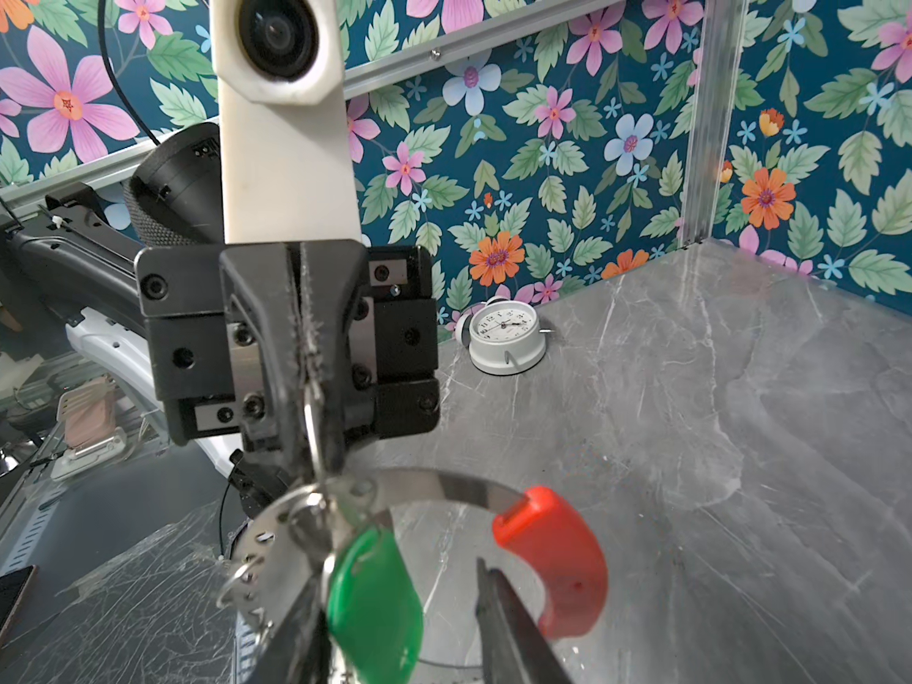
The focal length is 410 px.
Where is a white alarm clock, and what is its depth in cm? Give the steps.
Pixel: (504, 338)
Endpoints: (471, 357), (537, 317)
Apparent size = sqrt((537 - 471)**2 + (357 - 317)**2) = 77 px
True size ~ 11.1 cm
Depth = focal length * true size / apparent size = 410 * 11.1 / 77 = 59.1 cm
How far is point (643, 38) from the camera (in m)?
0.61
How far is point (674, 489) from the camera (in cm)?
41.6
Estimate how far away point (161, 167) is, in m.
0.19
